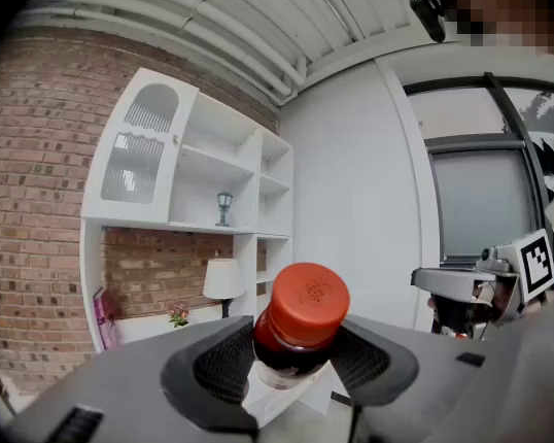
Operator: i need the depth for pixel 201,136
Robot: about 86.0cm
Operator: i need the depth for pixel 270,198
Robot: about 115.3cm
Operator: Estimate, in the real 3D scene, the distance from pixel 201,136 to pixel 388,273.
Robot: about 135.7cm
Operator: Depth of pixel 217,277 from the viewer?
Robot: about 67.9cm
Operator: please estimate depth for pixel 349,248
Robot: about 88.3cm
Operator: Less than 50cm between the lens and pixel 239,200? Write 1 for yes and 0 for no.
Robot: 0
